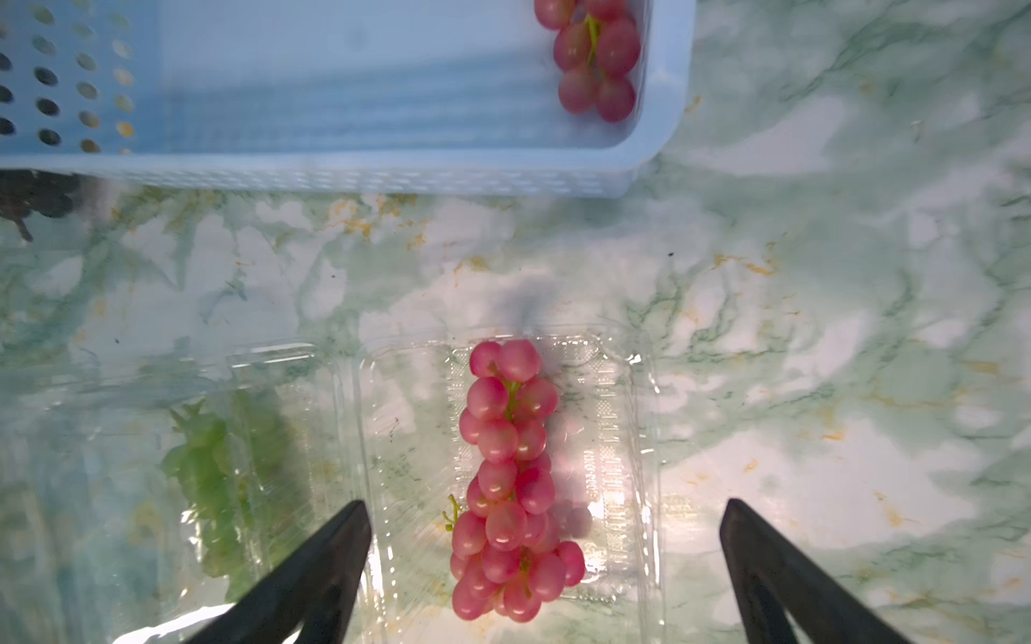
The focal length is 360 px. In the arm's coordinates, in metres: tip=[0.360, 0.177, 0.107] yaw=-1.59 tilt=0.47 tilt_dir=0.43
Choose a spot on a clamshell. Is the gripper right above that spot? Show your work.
Clamshell: pixel (619, 446)
Where the gripper would land: (577, 407)
Error right in the picture: about 0.022 m
Error up in the picture: about -0.018 m
Picture right, in the arm's axes = (cos(yaw), sin(yaw)) = (cos(-1.59), sin(-1.59)) = (-0.019, -1.000)
Picture up, in the arm's axes = (-sin(yaw), cos(yaw)) = (1.000, -0.019)
Move = error right * picture right + error up * picture up = 0.022 * (-0.019, -1.000) + (-0.018) * (1.000, -0.019) = (-0.018, -0.022) m
Goal = tip + move = (0.360, 0.177) + (-0.018, -0.022) = (0.342, 0.155) m
Length of the move = sqrt((-0.018)^2 + (-0.022)^2) = 0.028 m
Lined up (within 0.02 m)? 0.028 >= 0.02, so no
